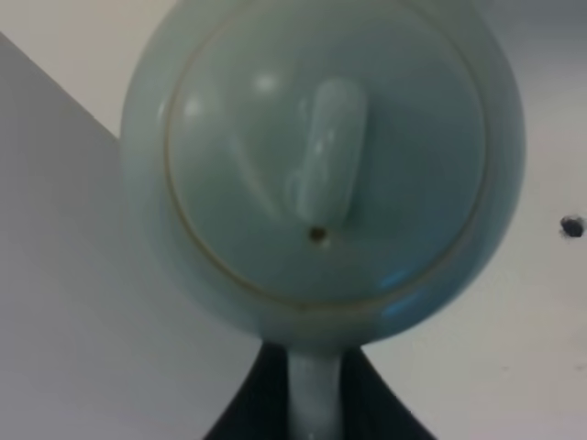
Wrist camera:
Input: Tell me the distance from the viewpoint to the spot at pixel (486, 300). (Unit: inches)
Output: 10.8 inches.
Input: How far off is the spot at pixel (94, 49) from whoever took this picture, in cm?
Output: 25.9 centimeters.
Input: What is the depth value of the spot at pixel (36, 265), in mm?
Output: 383 millimeters.
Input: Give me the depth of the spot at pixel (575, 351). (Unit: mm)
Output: 275 millimeters.
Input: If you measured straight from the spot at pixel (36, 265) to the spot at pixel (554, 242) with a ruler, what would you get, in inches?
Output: 12.7 inches.
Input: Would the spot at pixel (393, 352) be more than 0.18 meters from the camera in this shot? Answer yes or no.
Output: Yes.
